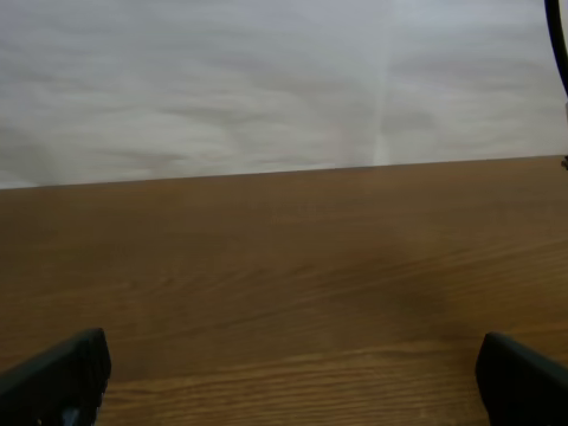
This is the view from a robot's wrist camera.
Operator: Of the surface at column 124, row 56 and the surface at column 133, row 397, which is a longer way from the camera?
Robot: The surface at column 124, row 56
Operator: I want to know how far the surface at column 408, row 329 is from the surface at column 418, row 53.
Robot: 451 millimetres
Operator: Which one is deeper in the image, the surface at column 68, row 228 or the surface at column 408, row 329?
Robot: The surface at column 68, row 228
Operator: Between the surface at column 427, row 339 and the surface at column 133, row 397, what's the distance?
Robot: 246 millimetres
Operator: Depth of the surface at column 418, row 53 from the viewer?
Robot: 602 millimetres
